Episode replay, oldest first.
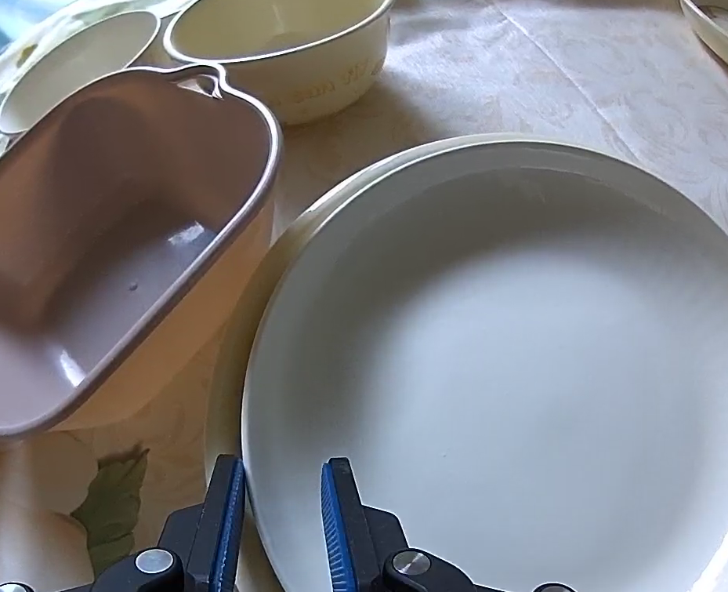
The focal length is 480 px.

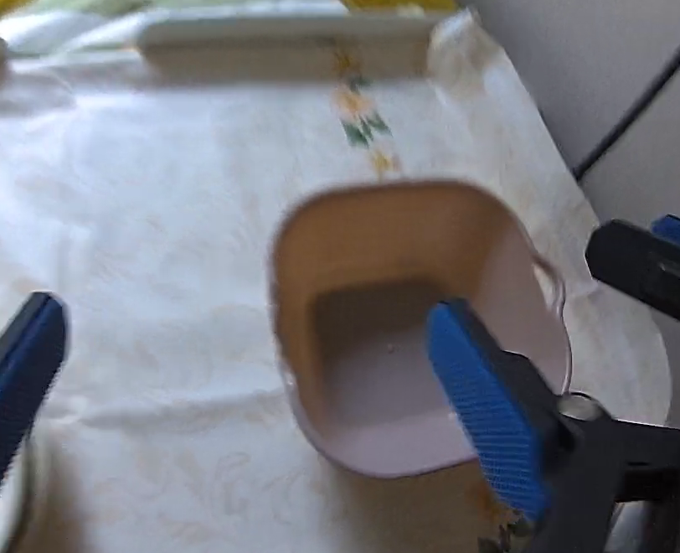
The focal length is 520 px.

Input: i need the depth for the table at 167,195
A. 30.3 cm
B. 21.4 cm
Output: A
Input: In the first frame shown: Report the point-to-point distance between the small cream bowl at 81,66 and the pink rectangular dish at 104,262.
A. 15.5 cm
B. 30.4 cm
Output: A
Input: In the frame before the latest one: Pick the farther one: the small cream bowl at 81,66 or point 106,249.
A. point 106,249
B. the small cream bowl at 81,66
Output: B
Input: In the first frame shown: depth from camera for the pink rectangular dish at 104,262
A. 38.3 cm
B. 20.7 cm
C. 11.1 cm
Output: B
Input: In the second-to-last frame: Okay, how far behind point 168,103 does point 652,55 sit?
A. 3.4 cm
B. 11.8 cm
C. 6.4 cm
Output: C
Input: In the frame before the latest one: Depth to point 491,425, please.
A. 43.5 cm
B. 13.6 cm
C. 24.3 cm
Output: B
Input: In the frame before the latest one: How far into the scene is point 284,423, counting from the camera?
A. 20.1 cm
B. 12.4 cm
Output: B
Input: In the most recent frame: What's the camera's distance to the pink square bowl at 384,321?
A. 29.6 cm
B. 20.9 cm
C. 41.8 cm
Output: A
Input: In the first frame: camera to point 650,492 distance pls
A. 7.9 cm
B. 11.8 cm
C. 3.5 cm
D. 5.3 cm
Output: B
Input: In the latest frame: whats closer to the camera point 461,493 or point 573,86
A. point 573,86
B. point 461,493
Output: B
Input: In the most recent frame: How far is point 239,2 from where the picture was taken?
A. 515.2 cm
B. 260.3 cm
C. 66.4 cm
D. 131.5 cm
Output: C
